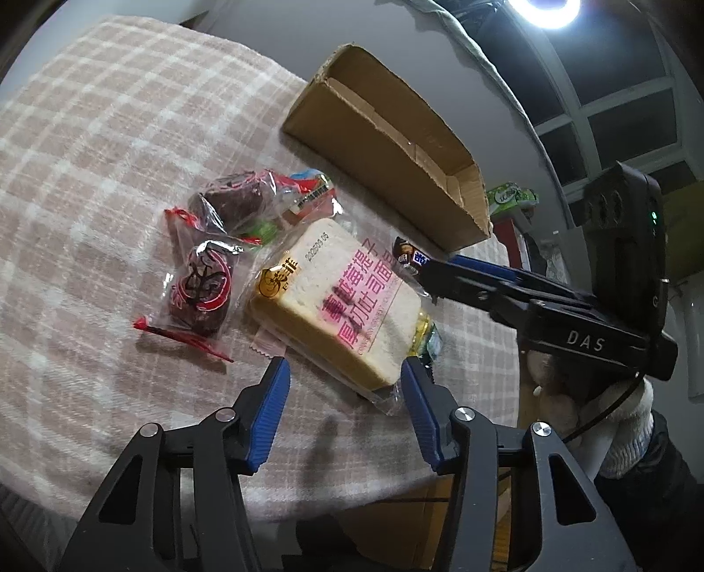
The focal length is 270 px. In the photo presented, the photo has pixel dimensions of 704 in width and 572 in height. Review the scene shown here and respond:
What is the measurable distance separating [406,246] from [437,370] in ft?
0.43

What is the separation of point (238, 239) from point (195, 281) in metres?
0.04

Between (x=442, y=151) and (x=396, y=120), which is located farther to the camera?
(x=442, y=151)

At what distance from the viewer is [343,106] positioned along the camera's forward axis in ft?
0.57

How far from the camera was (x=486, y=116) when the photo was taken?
60.2 cm

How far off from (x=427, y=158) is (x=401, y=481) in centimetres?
41.4

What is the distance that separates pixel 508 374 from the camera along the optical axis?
0.38m

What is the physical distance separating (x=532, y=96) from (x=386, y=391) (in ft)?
5.92

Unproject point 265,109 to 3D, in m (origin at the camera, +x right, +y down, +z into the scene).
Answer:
(-0.076, -0.173, 0.205)

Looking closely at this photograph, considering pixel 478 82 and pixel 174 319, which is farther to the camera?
pixel 478 82

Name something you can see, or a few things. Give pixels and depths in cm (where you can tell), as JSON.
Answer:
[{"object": "ring light", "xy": [555, 14]}, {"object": "checked tablecloth", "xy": [96, 145]}, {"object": "green packet", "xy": [512, 197], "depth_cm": 80.9}]

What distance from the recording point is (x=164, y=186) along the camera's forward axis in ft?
0.46

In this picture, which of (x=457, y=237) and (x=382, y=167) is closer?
(x=382, y=167)

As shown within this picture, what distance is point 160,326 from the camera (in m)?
0.11

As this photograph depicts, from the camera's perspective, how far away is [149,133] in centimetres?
13.3

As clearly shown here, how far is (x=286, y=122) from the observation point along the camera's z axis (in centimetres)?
20.3

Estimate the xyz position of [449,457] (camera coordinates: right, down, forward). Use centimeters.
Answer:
(2.9, 4.7, 6.3)

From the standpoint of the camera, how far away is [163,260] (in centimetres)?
13.2
